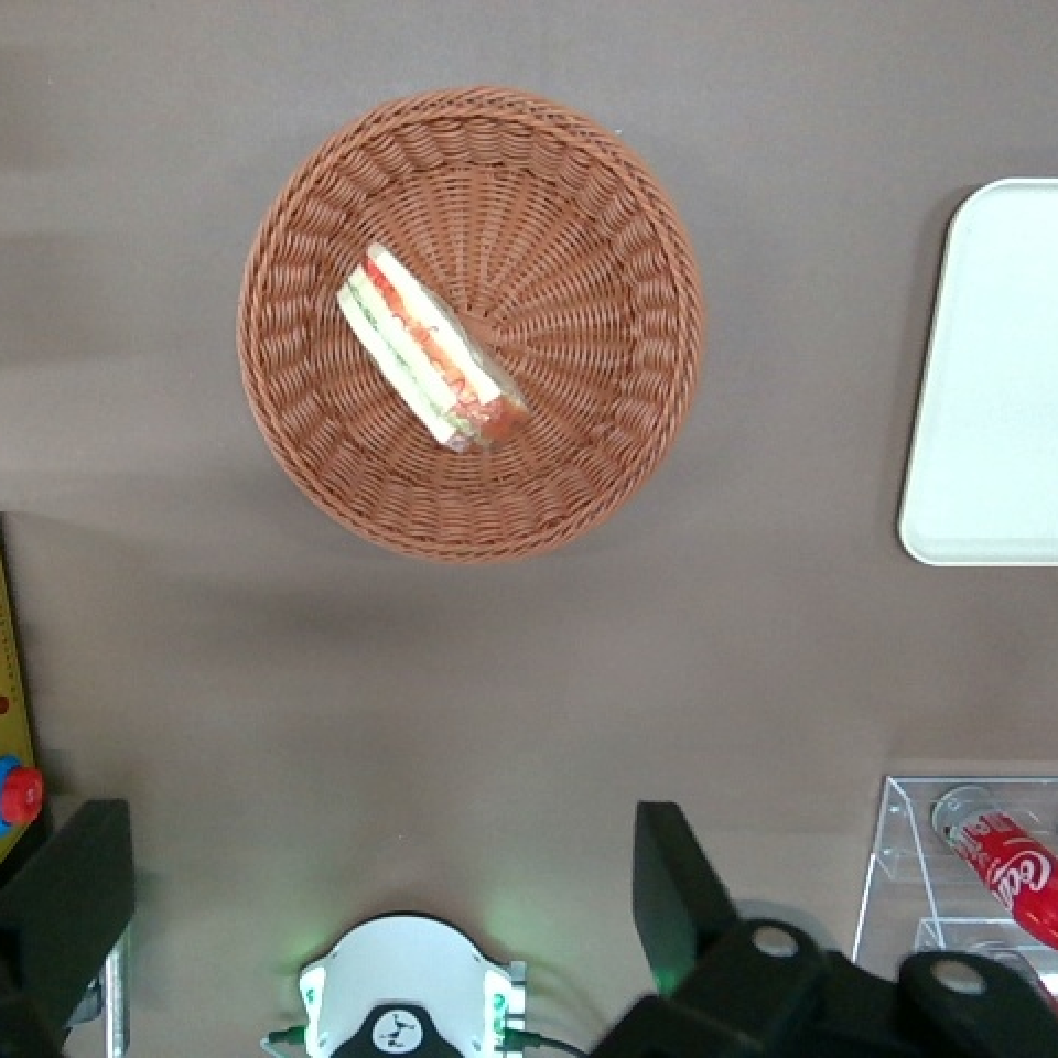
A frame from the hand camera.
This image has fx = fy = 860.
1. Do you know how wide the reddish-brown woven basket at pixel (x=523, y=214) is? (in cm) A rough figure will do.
29
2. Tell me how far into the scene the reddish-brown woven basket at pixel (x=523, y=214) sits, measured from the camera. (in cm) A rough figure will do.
55
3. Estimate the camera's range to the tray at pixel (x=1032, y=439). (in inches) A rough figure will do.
24
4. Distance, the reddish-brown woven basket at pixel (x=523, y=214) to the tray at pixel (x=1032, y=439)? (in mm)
398
